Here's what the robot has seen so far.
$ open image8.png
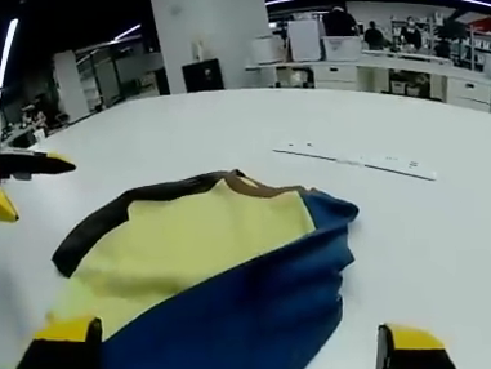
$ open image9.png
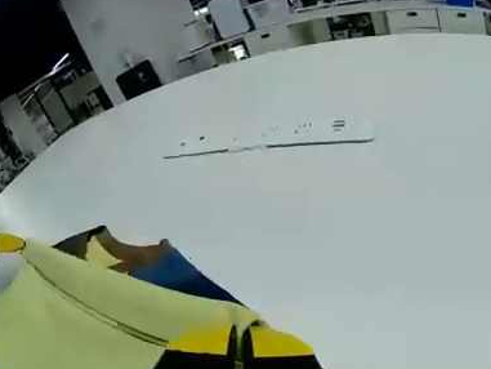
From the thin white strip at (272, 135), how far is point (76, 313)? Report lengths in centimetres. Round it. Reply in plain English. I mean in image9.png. I get 29cm.
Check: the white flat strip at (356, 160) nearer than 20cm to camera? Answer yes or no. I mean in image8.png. no
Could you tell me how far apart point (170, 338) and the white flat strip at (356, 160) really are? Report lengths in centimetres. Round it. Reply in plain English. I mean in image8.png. They're about 38cm apart.
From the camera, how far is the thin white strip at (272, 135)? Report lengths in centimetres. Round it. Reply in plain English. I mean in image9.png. Around 33cm.
